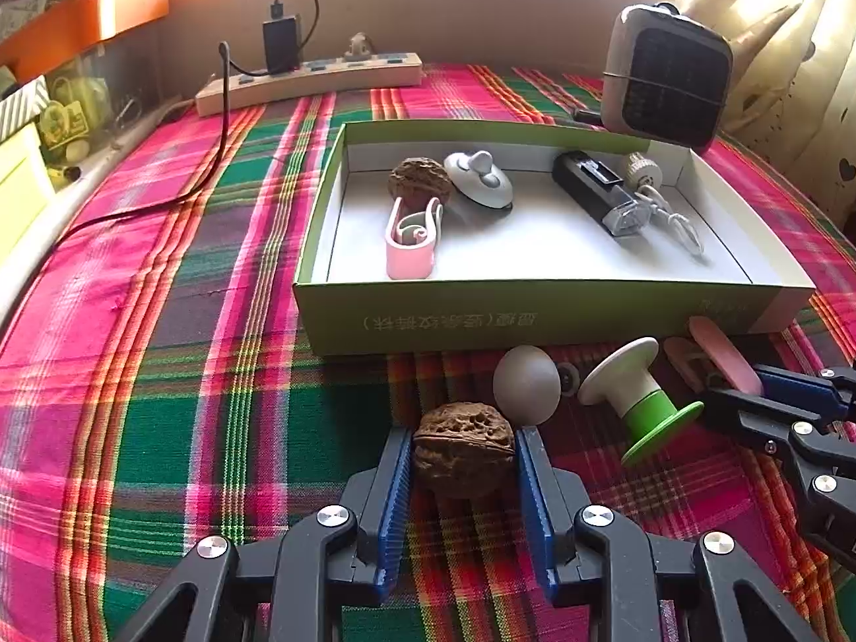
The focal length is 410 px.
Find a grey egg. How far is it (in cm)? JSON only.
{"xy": [526, 385], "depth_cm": 12.3}
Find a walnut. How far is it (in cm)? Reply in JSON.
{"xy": [462, 448], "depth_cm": 10.7}
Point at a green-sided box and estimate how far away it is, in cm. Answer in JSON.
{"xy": [528, 319], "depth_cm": 14.1}
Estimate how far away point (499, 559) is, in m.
0.107
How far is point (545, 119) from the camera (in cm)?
32.5
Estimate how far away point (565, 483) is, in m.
0.091
